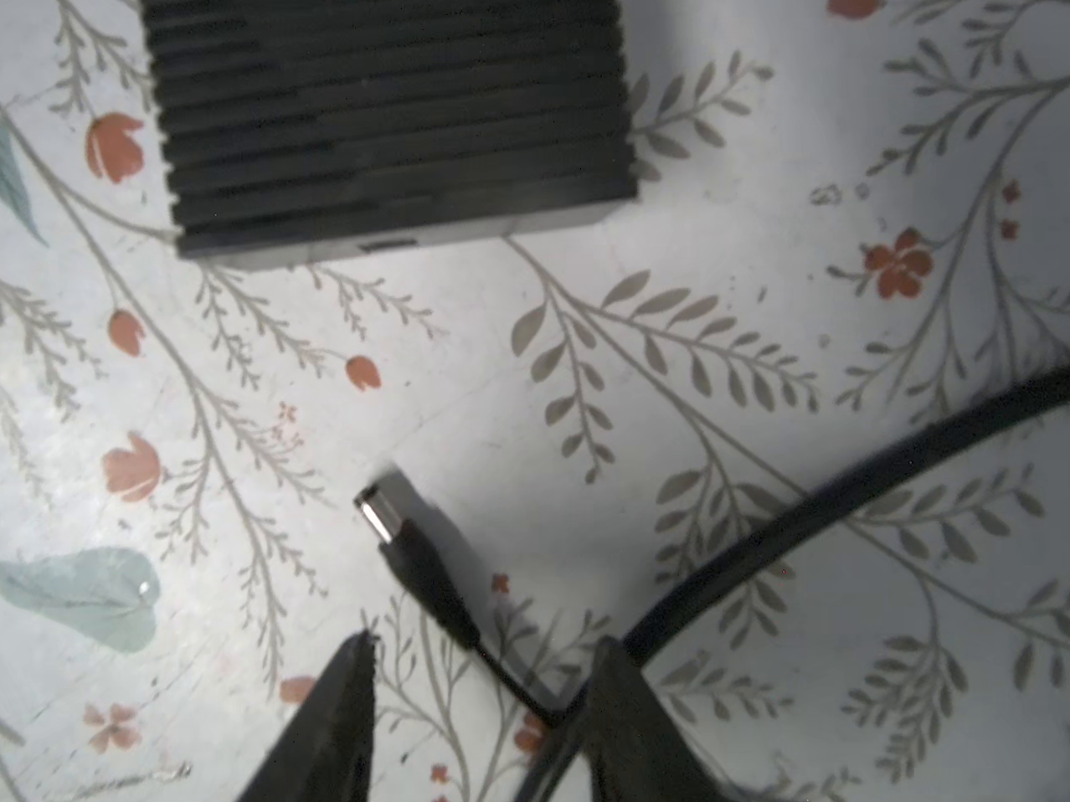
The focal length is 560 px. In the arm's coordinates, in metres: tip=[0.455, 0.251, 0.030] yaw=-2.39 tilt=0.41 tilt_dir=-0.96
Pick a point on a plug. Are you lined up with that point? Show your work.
Plug: at (397, 526)
Spot straight below the gripper: (472, 617)
Gap right in the picture ~ -0.015 m
Gap up in the picture ~ 0.016 m
Picture right, in the arm's axes = (cos(yaw), sin(yaw)) = (cos(-2.39), sin(-2.39)) = (-0.731, -0.683)
Picture up, in the arm's axes = (-sin(yaw), cos(yaw)) = (0.683, -0.731)
Move = gap right * picture right + gap up * picture up = -0.015 * (-0.731, -0.683) + 0.016 * (0.683, -0.731) = (0.022, -0.001) m
Goal = tip + move = (0.455, 0.251) + (0.022, -0.001) = (0.477, 0.250) m
Length of the move = sqrt(0.022**2 + (-0.001)**2) = 0.022 m
Lined up (within 0.02 m)? 0.022 >= 0.02, so no
